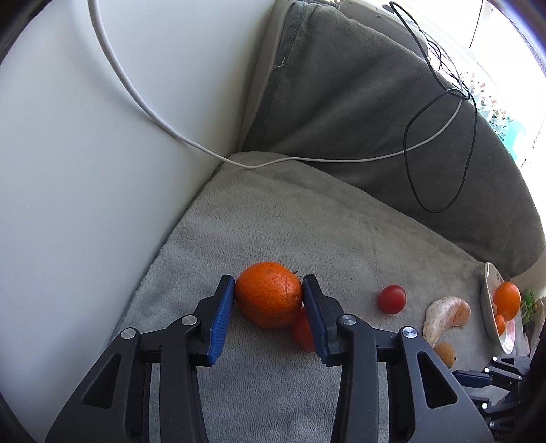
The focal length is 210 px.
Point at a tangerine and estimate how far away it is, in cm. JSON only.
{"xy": [268, 289], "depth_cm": 10.4}
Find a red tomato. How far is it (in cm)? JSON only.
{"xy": [391, 300], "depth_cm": 14.0}
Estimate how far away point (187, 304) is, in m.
0.117
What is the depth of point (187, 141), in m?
0.124
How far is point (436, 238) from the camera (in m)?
0.242
